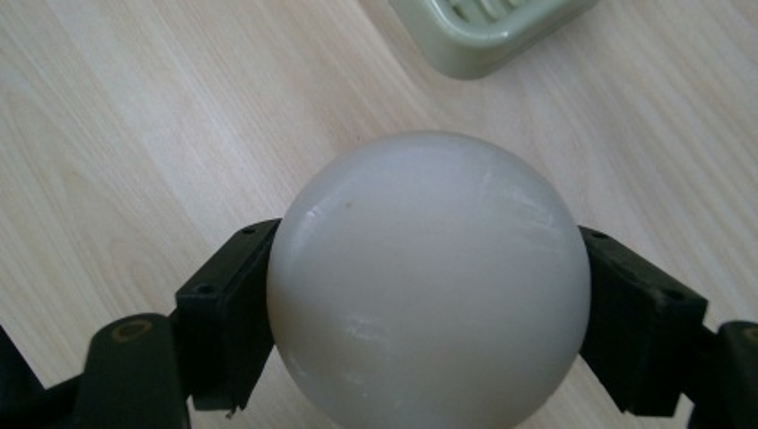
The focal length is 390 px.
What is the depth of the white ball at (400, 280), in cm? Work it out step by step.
True size ≈ 6.3 cm
Edge pixels: (269, 280), (589, 280)
Apparent size = 589 - 269 = 320 px
Depth = focal length · true size / apparent size = 390 · 6.3 / 320 = 7.7 cm
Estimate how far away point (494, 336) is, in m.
0.072
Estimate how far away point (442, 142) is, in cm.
7.4
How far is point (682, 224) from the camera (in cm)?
16.2
